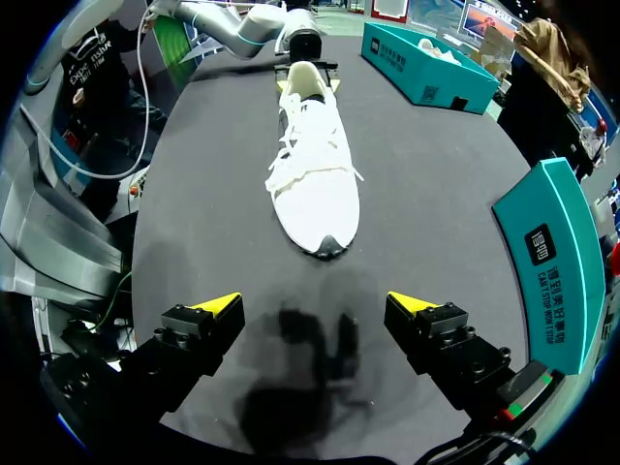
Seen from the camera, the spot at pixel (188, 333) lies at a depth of 6.2 centimeters.
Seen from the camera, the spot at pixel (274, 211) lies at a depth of 27.1 centimeters.
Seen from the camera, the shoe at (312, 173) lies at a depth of 21.4 centimeters.
